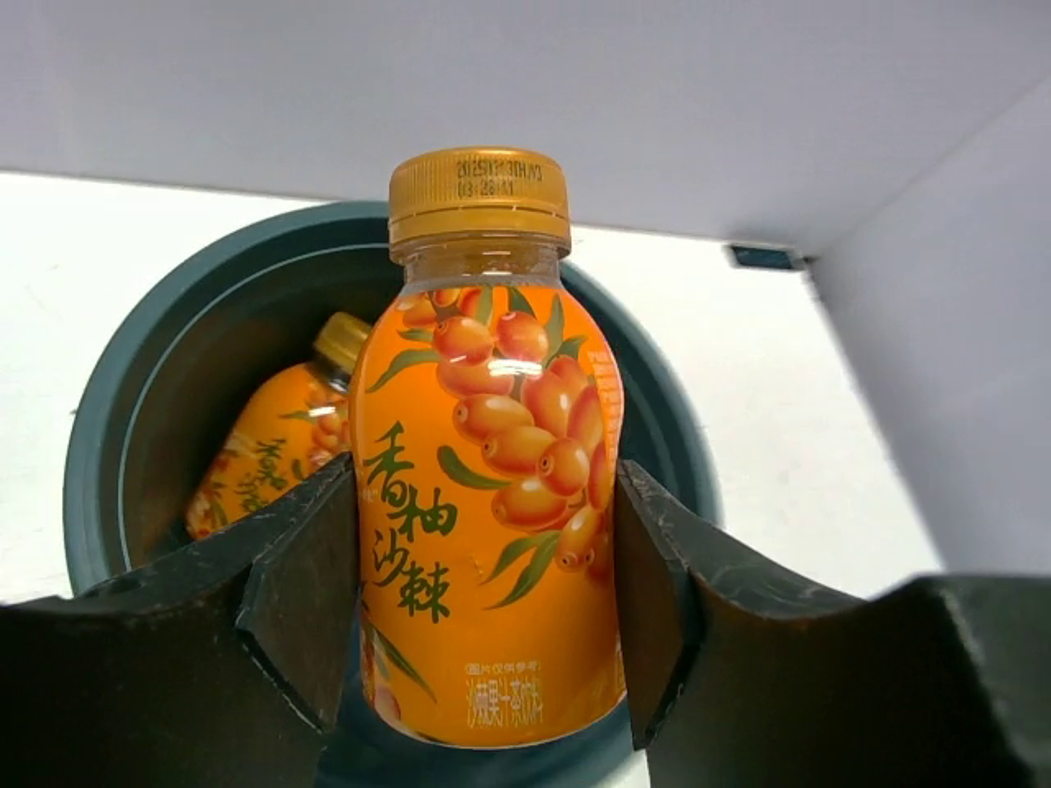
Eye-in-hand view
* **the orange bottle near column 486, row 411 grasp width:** 50 mm
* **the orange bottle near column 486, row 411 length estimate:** 109 mm
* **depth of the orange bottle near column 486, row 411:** 113 mm
